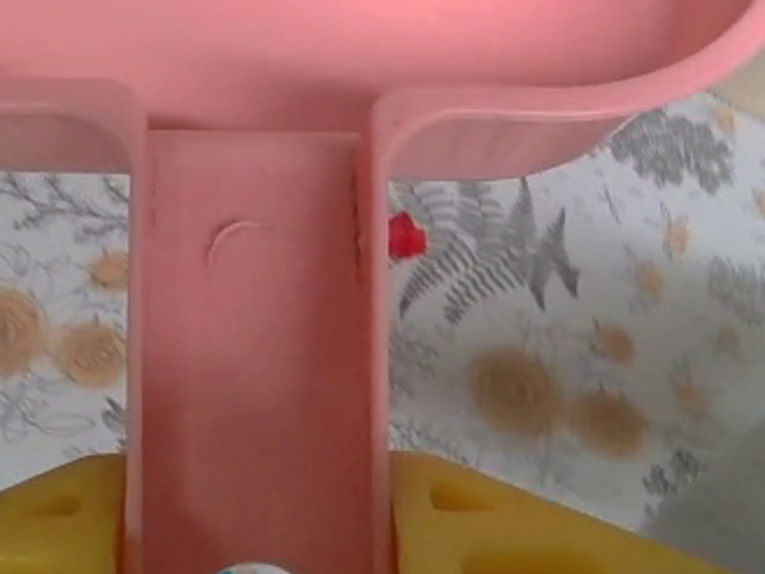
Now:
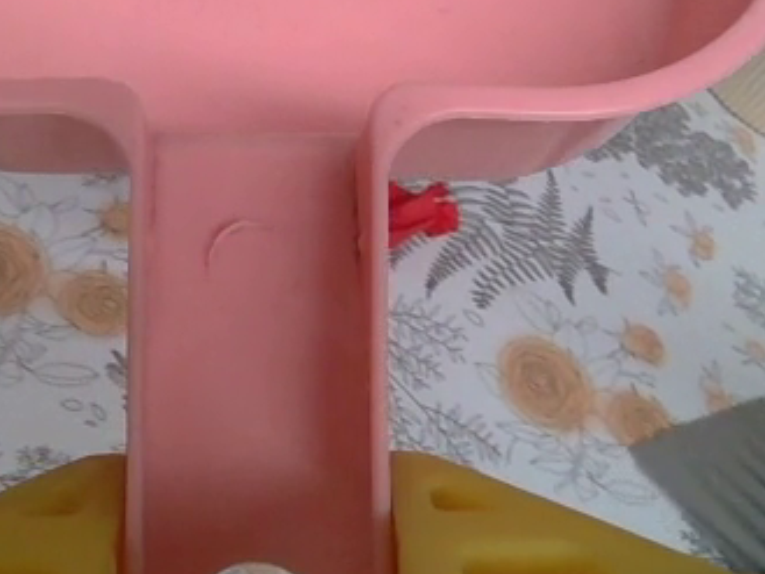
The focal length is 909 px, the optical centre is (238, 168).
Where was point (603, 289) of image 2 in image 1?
[574, 292]
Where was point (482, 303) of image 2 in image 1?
[454, 318]
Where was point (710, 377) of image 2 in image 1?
[680, 370]
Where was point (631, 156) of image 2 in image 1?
[606, 152]
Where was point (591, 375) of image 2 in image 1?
[560, 379]
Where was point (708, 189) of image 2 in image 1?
[684, 177]
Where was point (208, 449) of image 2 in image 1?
moved
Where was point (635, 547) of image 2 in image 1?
on the gripper
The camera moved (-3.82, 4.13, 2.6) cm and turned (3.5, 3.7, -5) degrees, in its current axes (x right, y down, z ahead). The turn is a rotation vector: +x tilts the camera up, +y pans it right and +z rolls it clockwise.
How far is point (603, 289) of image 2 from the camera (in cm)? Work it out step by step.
Match in image 1: (574, 292)
Lens distortion: small
With the camera's turn undone = (574, 292) rotated by (-3.5, -3.7, 5) degrees = (498, 372)
Parallax in x = 498 - 603 = -105 px
Pixels from centre = 498 - 238 = 260 px
Depth = (focal length × move right - pixels from centre × move ahead) / parallax = (909 × (-3.82) - 260 × 2.6) / (-105) = (-3472.38 - 676) / (-105) = -4148.38 / (-105) = 39.5 cm
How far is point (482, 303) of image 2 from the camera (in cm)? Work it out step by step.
Match in image 1: (454, 318)
Lens distortion: small
With the camera's turn undone = (454, 318) rotated by (-3.5, -3.7, 5) degrees = (379, 389)
Parallax in x = 379 - 482 = -103 px
Pixels from centre = 379 - 238 = 141 px
Depth = (focal length × move right - pixels from centre × move ahead) / parallax = (909 × (-3.82) - 141 × 2.6) / (-103) = (-3472.38 - 366.6) / (-103) = -3838.98 / (-103) = 37.3 cm
